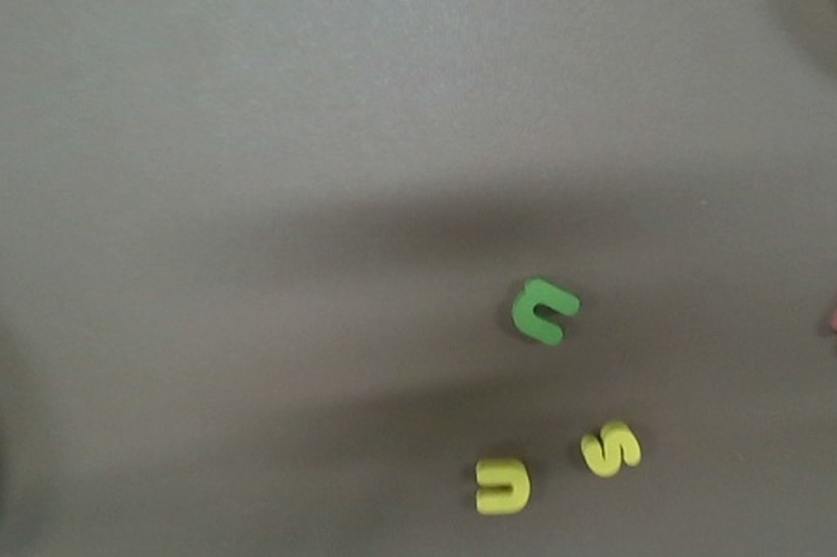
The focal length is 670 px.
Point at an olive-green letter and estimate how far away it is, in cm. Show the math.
Location: (544, 312)
Edge pixels: (529, 337), (556, 287)
Apparent span = sqrt((556 - 529)^2 + (337 - 287)^2) = 57 px
Physical span ≈ 2.4 cm
Depth = focal length * physical span / apparent span = 670 * 2.4 / 57 = 28.2 cm
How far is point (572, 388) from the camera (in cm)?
29.5
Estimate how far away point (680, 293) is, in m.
0.284
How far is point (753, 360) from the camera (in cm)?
29.5
